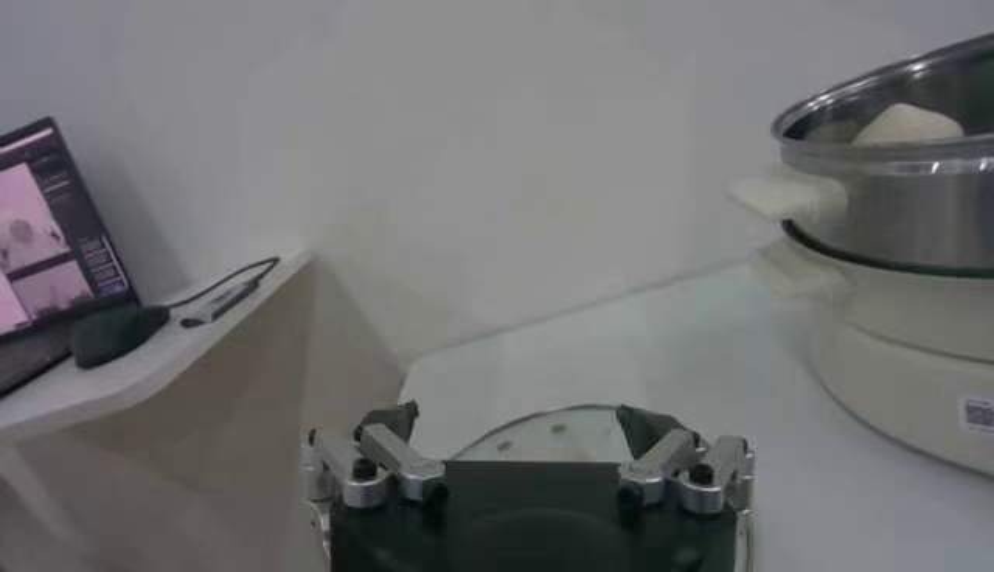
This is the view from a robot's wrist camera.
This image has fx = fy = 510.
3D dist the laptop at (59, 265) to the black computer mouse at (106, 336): 27.8 cm
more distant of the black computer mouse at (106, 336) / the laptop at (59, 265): The laptop
